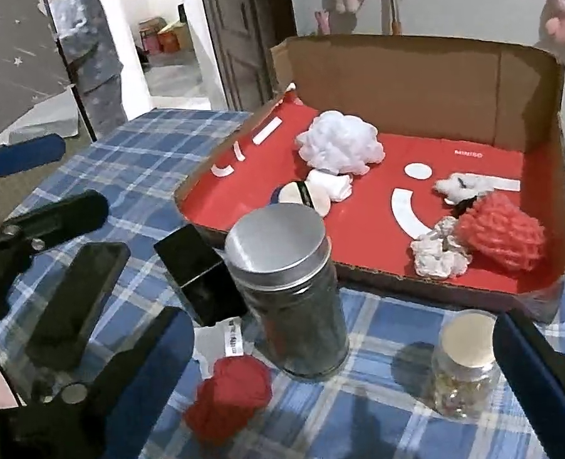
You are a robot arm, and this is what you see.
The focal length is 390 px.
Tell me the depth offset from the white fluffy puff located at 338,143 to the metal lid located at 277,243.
-7.5 in
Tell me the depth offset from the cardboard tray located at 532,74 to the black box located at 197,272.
-2.0 in
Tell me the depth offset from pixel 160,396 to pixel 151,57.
178.4 in
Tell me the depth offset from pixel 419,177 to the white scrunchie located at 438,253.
-4.9 in
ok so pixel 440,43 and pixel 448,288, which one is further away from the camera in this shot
pixel 440,43
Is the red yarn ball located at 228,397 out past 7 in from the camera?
yep
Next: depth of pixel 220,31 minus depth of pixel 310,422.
48.1 in
